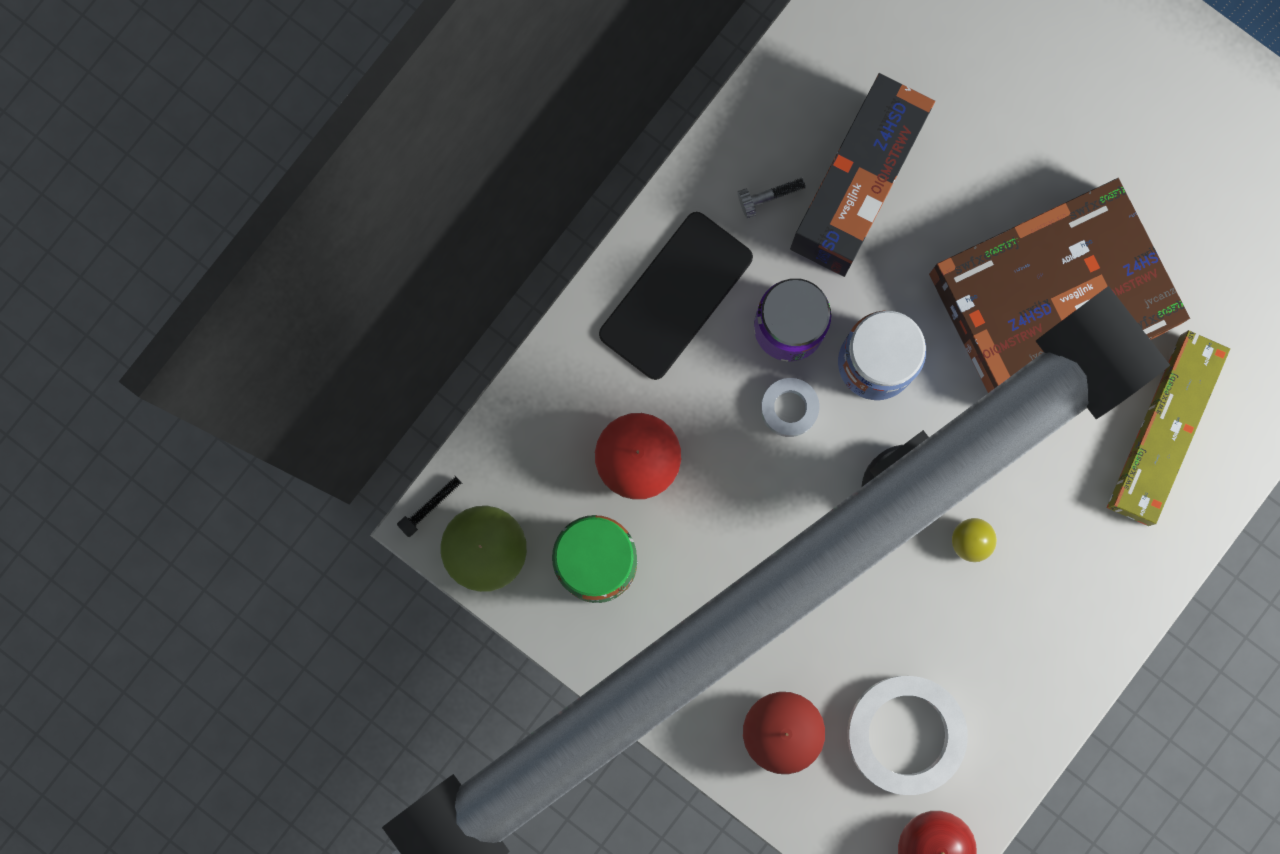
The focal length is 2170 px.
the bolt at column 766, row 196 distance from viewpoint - 2.13m
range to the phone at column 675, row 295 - 2.13m
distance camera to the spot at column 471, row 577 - 2.05m
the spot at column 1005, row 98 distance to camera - 2.16m
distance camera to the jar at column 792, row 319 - 2.04m
